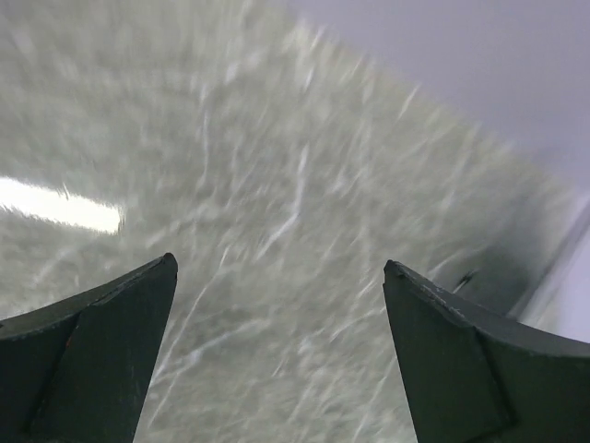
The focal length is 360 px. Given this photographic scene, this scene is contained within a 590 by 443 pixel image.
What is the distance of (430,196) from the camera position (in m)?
0.572

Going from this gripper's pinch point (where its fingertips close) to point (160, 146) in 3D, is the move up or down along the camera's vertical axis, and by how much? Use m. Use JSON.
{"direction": "up", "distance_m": 0.100}

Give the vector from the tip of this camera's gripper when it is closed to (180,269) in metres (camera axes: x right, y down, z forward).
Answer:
(-0.116, 0.032, 0.238)

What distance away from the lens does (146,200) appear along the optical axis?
375 mm

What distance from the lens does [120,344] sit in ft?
0.331

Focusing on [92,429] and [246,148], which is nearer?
[92,429]

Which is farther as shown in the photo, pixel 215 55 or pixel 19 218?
pixel 215 55

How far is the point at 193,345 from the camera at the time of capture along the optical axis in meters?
0.389

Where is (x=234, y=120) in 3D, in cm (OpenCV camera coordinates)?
(-7.0, -12.2, 42.5)

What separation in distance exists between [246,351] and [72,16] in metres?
0.393

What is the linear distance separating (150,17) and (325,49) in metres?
0.226

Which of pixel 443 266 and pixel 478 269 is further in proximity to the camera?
pixel 478 269

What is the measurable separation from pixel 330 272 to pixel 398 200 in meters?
0.160

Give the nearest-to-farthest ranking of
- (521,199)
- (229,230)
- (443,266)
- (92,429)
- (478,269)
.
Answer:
(92,429)
(229,230)
(443,266)
(478,269)
(521,199)

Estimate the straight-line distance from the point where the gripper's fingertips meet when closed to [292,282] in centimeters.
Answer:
30.5

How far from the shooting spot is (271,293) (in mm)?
436

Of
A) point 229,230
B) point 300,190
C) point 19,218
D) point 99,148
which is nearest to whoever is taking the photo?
point 19,218

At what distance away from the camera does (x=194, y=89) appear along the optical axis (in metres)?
0.404

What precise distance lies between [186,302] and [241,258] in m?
0.077

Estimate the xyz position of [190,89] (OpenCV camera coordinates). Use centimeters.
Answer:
(-11.6, -15.0, 40.2)

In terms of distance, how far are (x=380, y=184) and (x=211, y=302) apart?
28.9 centimetres

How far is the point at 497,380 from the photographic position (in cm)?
6.7

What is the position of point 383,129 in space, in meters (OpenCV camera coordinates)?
(0.134, -0.140, 0.534)

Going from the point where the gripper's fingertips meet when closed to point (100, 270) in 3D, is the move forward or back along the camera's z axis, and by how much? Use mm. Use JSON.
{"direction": "forward", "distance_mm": 202}

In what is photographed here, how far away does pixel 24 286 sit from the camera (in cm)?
32.2

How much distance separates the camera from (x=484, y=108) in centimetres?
58.2

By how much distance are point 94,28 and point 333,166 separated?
1.014 ft
